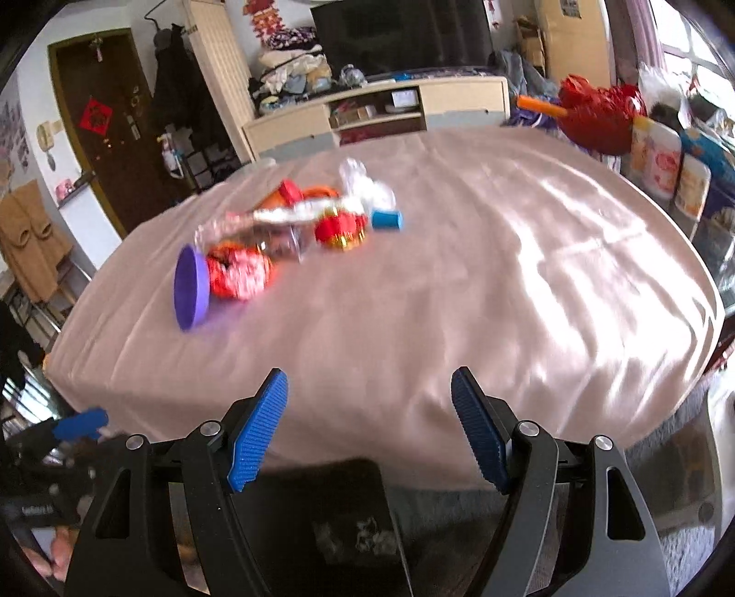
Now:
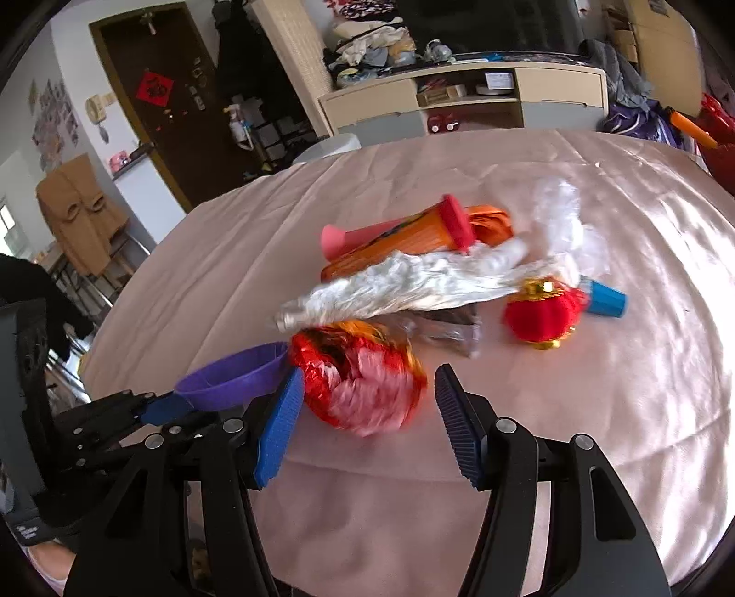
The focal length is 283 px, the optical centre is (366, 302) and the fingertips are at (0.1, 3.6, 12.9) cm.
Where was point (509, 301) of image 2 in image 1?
[316, 226]
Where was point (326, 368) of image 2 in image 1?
[221, 267]
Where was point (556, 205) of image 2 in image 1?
[349, 173]
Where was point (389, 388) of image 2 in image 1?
[252, 263]
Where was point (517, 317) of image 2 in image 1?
[319, 232]
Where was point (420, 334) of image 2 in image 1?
[270, 249]
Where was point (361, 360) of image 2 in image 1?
[232, 256]
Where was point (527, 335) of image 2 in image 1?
[325, 239]
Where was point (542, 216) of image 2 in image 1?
[344, 182]
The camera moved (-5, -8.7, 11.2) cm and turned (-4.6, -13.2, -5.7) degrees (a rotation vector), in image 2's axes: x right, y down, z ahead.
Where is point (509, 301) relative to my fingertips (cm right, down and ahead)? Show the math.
In image 1: (316, 226)
Lens distortion: too large to triangulate
Estimated depth ≈ 12.6 cm
Right of the camera ≈ 7.0 cm
Down from the camera ≈ 0.0 cm
From the fingertips = (right, down, depth) − fingertips = (7.0, 0.0, 12.6) − (0.1, 3.6, 12.9) = (6.9, -3.6, -0.3) cm
Between the fingers? no
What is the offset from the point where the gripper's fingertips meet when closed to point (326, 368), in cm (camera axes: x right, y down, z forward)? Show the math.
In image 1: (221, 267)
Lens distortion: too large to triangulate
Estimated depth ≈ 11.7 cm
Right of the camera = (x − centre x) × depth ÷ focal length = (326 − 366) × 11.7 ÷ 283 = -1.7 cm
Down from the camera = (y − centre y) × depth ÷ focal length = (368 − 302) × 11.7 ÷ 283 = 2.7 cm
From the fingertips = (right, down, depth) − fingertips = (-1.7, 2.7, 11.7) − (0.1, 3.6, 12.9) = (-1.8, -0.9, -1.2) cm
Between the fingers? maybe
